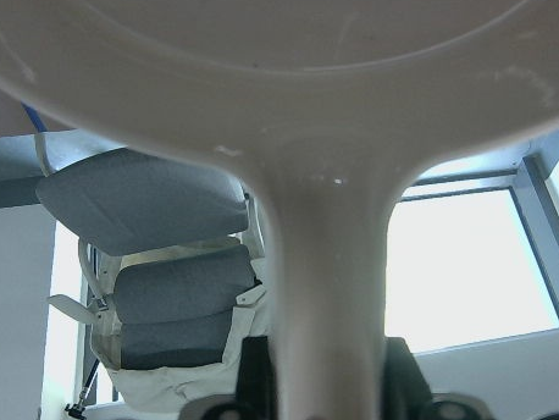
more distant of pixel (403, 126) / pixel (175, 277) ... pixel (175, 277)
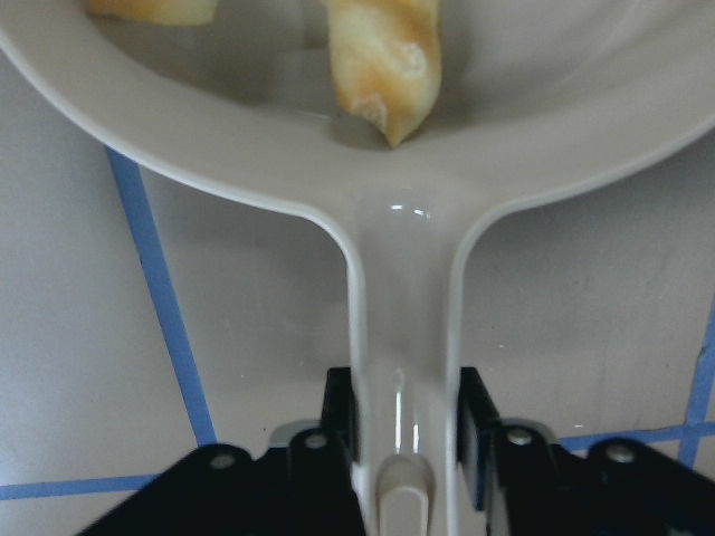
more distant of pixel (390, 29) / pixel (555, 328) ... pixel (555, 328)
